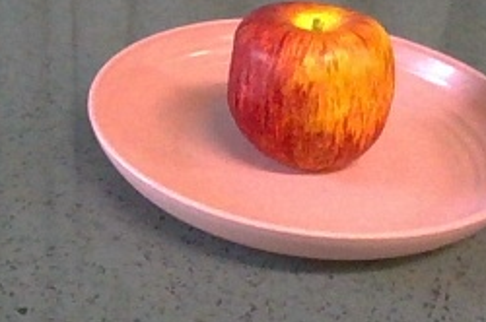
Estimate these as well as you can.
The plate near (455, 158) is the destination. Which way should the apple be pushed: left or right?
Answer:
Right.
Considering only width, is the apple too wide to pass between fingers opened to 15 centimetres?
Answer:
No.
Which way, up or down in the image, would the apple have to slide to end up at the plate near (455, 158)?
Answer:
Down.
